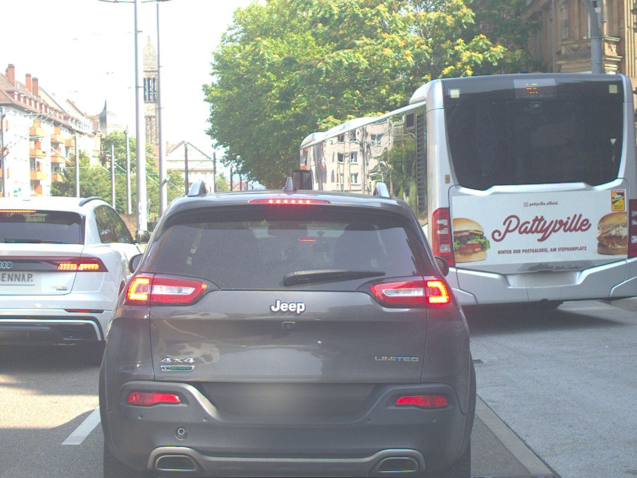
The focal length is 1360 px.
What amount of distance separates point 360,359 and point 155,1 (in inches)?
1571

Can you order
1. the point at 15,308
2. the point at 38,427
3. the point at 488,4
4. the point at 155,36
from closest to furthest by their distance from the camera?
the point at 38,427 < the point at 15,308 < the point at 155,36 < the point at 488,4

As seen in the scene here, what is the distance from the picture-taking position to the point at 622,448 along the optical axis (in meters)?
8.86

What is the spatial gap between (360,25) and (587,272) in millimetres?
48710

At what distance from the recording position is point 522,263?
15.6 meters

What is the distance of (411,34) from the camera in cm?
6427

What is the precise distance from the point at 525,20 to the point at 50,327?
59491 millimetres

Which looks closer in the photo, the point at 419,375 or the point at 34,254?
the point at 419,375

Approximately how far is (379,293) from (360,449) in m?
0.70

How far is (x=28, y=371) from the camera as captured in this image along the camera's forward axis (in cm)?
1286

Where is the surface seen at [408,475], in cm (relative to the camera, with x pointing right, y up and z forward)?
(40, -105, 612)

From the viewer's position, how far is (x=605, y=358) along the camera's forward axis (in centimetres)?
1341

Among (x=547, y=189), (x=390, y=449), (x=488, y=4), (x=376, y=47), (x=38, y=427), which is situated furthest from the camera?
(x=488, y=4)

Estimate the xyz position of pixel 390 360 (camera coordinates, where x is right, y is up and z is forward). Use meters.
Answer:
(0.32, -0.54, 6.14)

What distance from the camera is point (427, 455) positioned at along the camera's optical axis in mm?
6054

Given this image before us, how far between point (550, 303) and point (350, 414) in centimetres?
974

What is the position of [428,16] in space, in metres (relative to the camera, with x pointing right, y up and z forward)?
(5.05, 10.14, 62.74)

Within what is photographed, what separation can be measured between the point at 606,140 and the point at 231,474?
1047 cm

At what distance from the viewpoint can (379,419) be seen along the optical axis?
610cm

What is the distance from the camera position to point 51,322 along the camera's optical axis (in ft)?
40.7

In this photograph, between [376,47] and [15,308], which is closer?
[15,308]

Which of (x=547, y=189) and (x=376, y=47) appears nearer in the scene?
(x=547, y=189)

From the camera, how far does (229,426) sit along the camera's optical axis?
6.10m
